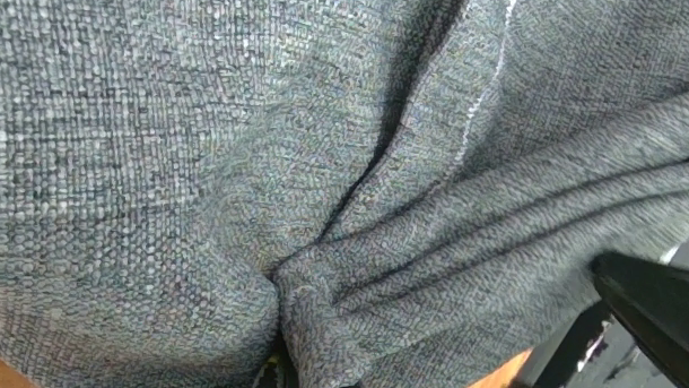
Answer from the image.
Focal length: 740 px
What is the true 3D distance from pixel (642, 138) to pixel (140, 79), in mm? Roughly is fine. Answer in a sentence.
=> The actual distance between pixel (642, 138) and pixel (140, 79) is close to 110 millimetres.
Quick one: pixel (171, 260) nearer the lens than pixel (642, 138)? True or false?
=> true
If I'm looking through this camera, how far away is pixel (552, 382), in mm? Roughly is fine. Answer in a sentence.
=> From the look of it, pixel (552, 382) is 271 millimetres from the camera.
Which is more close to camera, pixel (355, 24) or pixel (140, 79)? Answer in a sentence.
=> In the depth comparison of pixel (355, 24) and pixel (140, 79), the closer one is pixel (140, 79).
